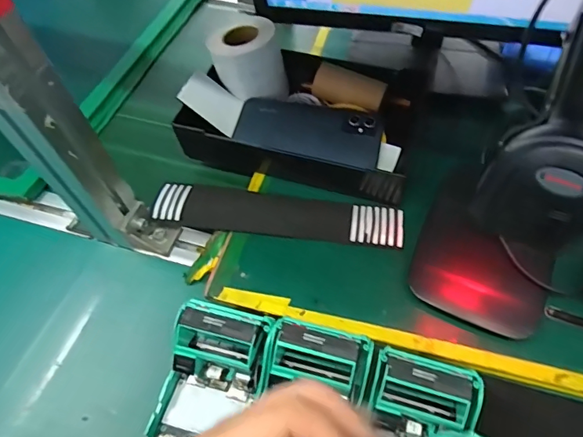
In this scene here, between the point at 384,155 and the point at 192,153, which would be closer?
the point at 384,155

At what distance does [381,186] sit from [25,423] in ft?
1.238

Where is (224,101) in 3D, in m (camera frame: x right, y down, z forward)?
(-0.075, -0.134, 0.496)

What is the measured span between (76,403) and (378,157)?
35.1 cm

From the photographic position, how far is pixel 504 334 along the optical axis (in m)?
0.371

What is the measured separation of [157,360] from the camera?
41.3cm

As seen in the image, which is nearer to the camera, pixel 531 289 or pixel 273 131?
pixel 531 289

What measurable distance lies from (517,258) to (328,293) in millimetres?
180

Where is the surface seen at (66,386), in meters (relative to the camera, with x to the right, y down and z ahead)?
(-0.191, 0.143, 0.405)

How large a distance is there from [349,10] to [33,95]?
34.7cm

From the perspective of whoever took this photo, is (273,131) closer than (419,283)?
No

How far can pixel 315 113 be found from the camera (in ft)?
1.583

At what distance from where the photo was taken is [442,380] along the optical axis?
30.6cm

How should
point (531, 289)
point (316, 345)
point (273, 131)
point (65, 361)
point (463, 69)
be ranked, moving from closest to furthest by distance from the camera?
point (316, 345) → point (531, 289) → point (65, 361) → point (273, 131) → point (463, 69)

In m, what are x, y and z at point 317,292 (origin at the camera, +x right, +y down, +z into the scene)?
(0.025, 0.070, 0.419)

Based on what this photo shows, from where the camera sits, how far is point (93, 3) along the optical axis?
1.093 meters

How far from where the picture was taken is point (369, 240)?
43.2 cm

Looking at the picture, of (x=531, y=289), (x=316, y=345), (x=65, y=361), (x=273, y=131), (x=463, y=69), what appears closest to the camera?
(x=316, y=345)

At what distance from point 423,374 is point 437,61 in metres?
0.429

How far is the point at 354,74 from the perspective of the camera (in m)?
0.493

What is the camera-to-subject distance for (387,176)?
457 millimetres

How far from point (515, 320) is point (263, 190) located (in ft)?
0.919

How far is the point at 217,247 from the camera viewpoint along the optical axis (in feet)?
1.480
